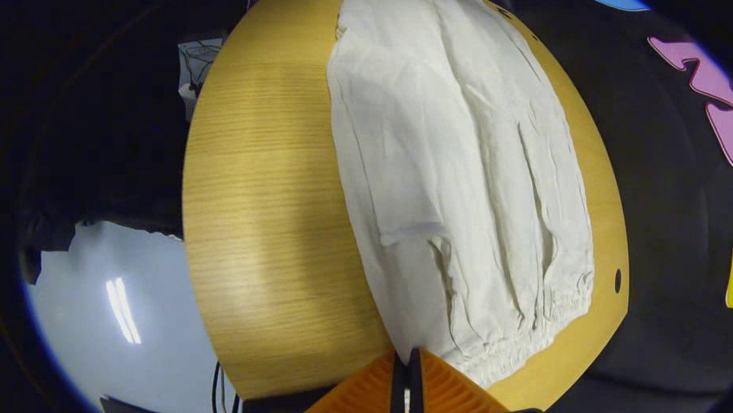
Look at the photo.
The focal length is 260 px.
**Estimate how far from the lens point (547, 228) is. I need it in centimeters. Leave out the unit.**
21.9

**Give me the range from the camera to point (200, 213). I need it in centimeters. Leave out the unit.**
11.7

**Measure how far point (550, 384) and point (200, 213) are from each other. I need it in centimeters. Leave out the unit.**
45.6

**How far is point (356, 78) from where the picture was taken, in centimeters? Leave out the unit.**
16.2

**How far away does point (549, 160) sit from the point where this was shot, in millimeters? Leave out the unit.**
246

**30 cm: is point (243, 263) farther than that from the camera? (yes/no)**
No.

